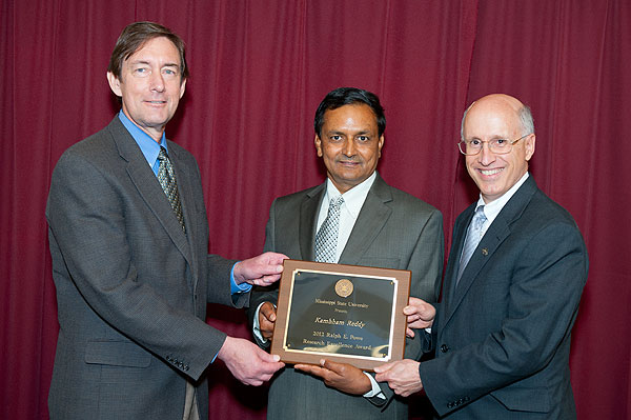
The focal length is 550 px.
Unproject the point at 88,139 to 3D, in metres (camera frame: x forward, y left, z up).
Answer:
(2.15, 0.89, 0.28)

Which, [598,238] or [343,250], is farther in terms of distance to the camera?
[598,238]

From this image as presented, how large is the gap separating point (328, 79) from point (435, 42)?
67 cm

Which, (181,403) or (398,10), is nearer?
(181,403)

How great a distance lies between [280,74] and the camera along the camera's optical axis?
3373 mm

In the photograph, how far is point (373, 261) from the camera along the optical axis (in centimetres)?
236

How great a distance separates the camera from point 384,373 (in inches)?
83.9

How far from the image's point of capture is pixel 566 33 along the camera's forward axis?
10.5 ft

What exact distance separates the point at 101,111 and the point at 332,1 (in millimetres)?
1596

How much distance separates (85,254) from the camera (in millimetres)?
2008

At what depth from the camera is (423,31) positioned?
10.7 ft

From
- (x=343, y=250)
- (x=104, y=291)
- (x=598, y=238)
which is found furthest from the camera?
(x=598, y=238)

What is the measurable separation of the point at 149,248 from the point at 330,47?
1835 mm

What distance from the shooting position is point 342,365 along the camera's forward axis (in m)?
2.12

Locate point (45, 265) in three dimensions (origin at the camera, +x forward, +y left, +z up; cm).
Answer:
(357, 175, -36)

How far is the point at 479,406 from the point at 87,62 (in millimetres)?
2961

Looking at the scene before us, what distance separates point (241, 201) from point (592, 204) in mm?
2113

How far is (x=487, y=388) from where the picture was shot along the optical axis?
6.57 feet

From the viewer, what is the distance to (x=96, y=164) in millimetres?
2031

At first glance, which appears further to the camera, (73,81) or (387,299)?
(73,81)

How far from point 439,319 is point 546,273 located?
579 mm

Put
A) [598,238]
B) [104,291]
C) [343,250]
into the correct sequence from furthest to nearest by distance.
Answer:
1. [598,238]
2. [343,250]
3. [104,291]

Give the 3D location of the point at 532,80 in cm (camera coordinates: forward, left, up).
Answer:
(324, -128, 76)
